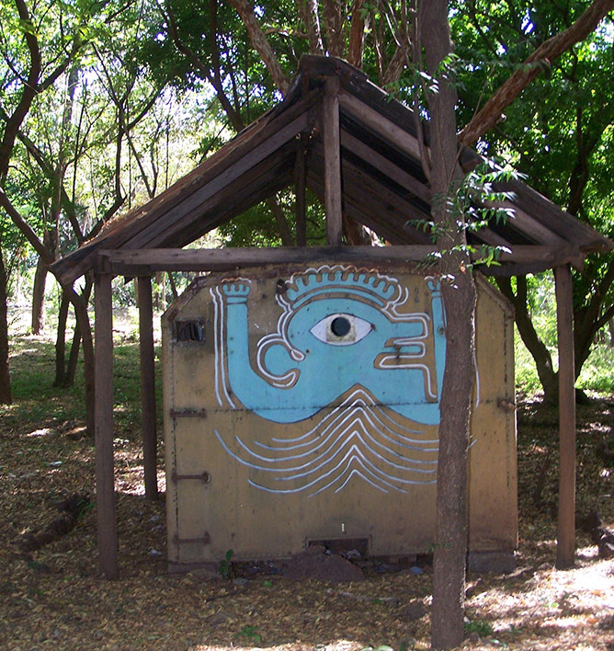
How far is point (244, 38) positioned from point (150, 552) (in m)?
8.96

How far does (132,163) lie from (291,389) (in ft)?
52.5

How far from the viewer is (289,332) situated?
6043 millimetres

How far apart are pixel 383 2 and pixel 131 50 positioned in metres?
10.6

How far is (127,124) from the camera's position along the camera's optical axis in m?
14.4

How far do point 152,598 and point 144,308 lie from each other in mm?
3477

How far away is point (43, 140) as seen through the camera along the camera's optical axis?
46.7 feet

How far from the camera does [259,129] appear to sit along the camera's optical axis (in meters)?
5.96

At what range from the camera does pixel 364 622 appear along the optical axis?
502 cm

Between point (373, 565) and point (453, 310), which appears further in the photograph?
point (373, 565)

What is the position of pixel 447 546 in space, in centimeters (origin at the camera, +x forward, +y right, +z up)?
(411, 77, -122)

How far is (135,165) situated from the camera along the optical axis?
68.8ft

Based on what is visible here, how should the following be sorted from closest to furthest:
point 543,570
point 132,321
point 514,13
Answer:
point 543,570 → point 514,13 → point 132,321

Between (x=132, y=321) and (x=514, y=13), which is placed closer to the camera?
(x=514, y=13)

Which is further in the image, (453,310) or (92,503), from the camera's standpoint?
(92,503)

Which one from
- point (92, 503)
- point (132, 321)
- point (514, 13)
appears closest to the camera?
point (92, 503)

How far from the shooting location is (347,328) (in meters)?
6.07

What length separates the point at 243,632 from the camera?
192 inches

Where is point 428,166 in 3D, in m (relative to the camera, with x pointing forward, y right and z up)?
(4.30, 0.70, 0.91)

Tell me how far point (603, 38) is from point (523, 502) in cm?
664

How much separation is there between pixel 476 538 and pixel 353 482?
1.11m

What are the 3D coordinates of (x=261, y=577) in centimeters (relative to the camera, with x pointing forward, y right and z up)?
(604, -37, -204)

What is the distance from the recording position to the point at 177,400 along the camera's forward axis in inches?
236
